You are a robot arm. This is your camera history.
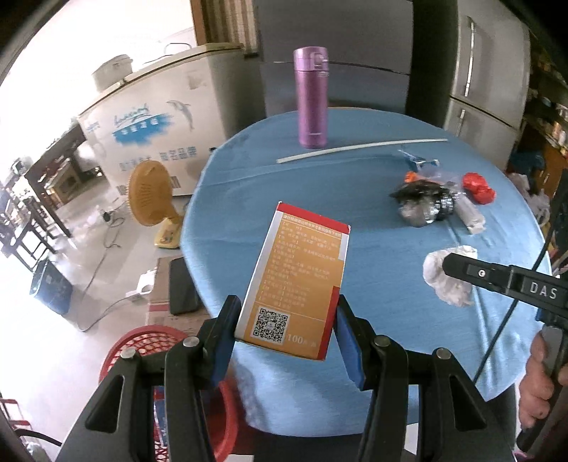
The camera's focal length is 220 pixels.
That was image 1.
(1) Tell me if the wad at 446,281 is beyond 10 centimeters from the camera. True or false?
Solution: true
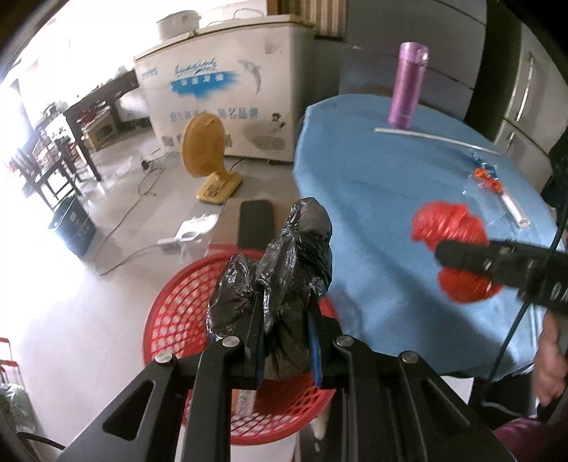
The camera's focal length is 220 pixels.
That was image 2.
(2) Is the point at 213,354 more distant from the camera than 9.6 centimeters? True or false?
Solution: false
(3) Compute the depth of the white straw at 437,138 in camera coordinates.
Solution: 40.0 centimeters
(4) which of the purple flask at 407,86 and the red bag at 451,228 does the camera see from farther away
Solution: the purple flask
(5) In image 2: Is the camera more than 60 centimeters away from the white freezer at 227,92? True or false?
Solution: true
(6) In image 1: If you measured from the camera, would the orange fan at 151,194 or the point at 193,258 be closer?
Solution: the point at 193,258
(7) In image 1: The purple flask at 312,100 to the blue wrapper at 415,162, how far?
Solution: 24.3 centimeters
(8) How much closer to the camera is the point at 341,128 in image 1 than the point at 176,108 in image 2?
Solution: 55.2 centimeters
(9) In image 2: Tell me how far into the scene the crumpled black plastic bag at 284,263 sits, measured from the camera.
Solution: 10.9 centimeters
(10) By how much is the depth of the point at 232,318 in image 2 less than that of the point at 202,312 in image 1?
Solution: 30.3 centimeters
